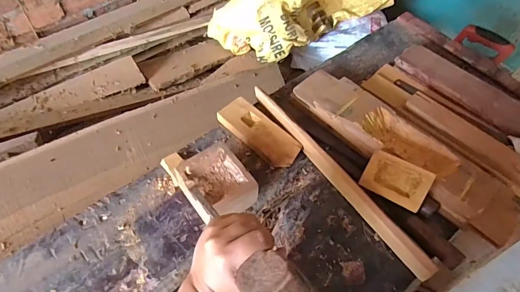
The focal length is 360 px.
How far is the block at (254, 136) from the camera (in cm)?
62.9
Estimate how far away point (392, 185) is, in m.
0.539
